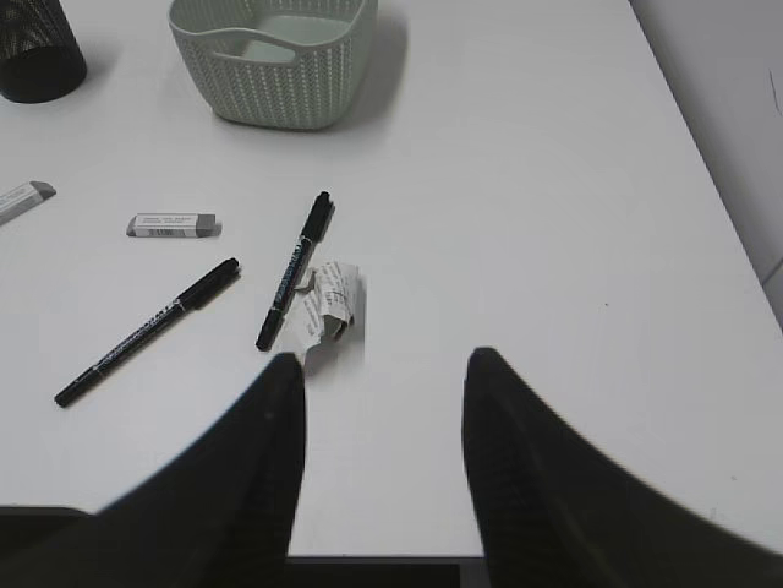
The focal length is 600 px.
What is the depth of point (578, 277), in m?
0.422
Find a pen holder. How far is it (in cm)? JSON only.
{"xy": [42, 61], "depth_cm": 51.8}
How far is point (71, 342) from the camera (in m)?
0.387
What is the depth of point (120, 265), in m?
0.425
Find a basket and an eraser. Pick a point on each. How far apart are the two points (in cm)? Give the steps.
Basket: pixel (278, 64), depth ≈ 44.8 cm
Eraser: pixel (144, 226), depth ≈ 43.5 cm
Difference across the image ≈ 15.3 cm
Depth difference = 44.8 - 43.5 = 1.3 cm
Straight-line distance = √(difference across the image² + depth difference²) = √(15.3² + 1.3²) = 15.4 cm
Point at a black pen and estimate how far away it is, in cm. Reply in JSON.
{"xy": [208, 287], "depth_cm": 40.4}
